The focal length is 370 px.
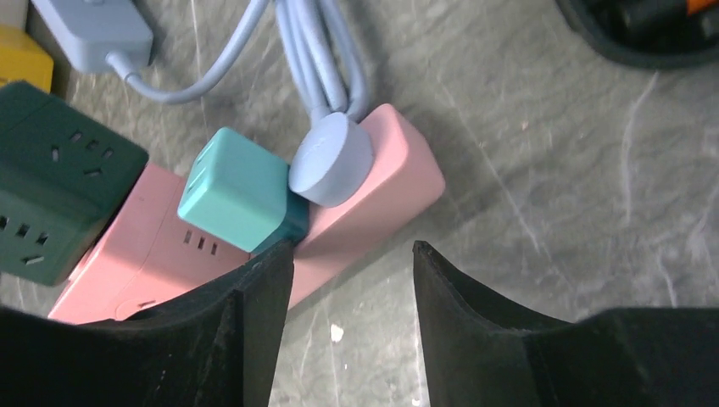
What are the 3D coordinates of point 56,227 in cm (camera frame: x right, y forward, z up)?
(-11.5, 13.5, -1.0)

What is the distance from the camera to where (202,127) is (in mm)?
231

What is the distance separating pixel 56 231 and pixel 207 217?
0.058 meters

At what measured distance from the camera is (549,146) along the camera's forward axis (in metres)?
0.150

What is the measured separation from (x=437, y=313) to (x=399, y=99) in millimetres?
111

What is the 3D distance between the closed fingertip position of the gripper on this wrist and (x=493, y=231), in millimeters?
64

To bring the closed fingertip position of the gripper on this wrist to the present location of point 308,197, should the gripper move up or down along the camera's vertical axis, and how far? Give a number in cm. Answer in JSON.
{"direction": "up", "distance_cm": 2.0}

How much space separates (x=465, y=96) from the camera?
161 mm

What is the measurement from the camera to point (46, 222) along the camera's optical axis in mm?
133

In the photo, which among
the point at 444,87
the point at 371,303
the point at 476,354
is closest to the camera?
the point at 476,354

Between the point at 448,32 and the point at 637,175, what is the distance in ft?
0.313

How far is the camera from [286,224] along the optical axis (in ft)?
0.461

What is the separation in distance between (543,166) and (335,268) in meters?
0.098

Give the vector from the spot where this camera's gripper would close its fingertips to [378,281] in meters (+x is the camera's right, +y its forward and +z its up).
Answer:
(0.012, 0.042, -0.023)

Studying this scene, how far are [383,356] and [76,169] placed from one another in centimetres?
16.4

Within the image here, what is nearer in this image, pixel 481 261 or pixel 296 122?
pixel 481 261

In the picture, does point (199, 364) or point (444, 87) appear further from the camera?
point (444, 87)

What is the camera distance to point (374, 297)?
0.194 m

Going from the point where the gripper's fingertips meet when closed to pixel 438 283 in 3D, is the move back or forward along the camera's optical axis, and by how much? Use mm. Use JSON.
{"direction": "back", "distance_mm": 53}

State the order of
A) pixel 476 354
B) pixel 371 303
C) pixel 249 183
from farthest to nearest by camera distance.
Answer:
pixel 371 303 > pixel 249 183 > pixel 476 354

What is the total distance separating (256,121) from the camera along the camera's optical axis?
0.696 feet

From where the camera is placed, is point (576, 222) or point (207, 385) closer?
point (207, 385)

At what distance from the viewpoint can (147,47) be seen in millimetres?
231

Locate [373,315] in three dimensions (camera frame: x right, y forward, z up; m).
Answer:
(0.004, 0.195, -0.060)

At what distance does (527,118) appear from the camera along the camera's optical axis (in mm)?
152

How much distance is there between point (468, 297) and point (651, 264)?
101 millimetres

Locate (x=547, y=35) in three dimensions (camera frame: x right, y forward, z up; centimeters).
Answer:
(7.2, 14.5, 6.6)
